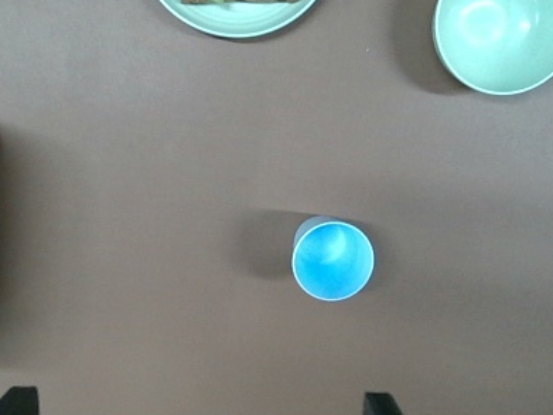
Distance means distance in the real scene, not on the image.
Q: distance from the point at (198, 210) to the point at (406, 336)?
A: 274 mm
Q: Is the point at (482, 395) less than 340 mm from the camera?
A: No
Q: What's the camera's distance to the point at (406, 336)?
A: 630 mm
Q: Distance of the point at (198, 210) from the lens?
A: 590 mm
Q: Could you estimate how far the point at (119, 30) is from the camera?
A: 551 mm
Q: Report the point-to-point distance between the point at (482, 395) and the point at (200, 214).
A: 389 mm
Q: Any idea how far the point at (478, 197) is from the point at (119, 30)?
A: 417 mm
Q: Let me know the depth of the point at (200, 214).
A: 591 mm
